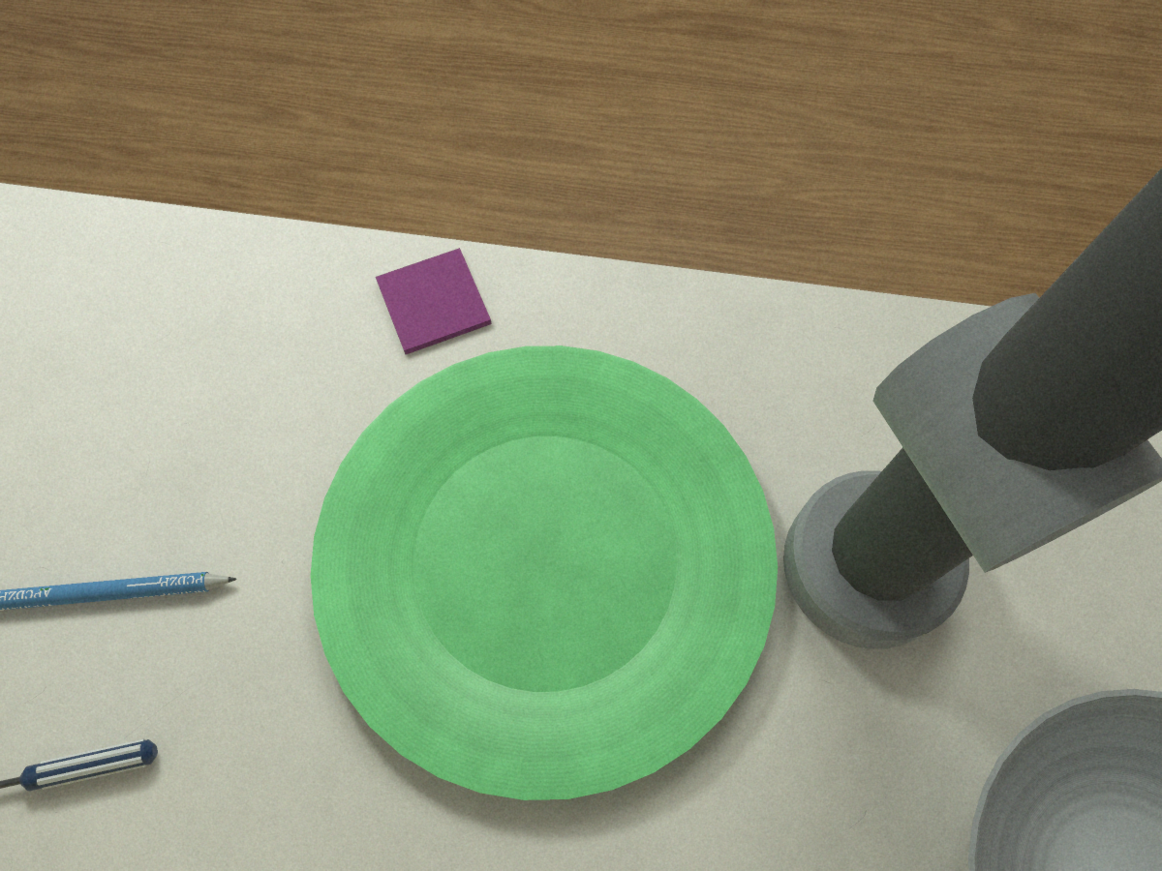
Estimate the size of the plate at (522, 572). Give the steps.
True size ~ 26.1 cm
Endpoints: (311, 572), (777, 572)
Size in pixels = 777 - 311 = 466 px
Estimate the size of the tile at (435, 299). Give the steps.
True size ~ 5.8 cm
Endpoints: (390, 315), (476, 285)
Size in pixels = sqrt((476 - 390)**2 + (315 - 285)**2) = 91 px
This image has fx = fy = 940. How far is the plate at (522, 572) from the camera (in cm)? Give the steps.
Distance from the camera = focal length * true size / size in pixels = 940 * 26.1 / 466 = 52.6 cm
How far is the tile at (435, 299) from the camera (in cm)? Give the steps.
Distance from the camera = focal length * true size / size in pixels = 940 * 5.8 / 91 = 59.9 cm
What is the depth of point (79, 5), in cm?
158.5
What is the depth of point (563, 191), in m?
1.446
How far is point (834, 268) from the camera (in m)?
1.396
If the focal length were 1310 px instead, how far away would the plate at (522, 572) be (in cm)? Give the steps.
Distance from the camera = focal length * true size / size in pixels = 1310 * 26.1 / 466 = 73.4 cm
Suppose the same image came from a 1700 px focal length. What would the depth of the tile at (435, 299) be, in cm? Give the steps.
Distance from the camera = focal length * true size / size in pixels = 1700 * 5.8 / 91 = 108.4 cm
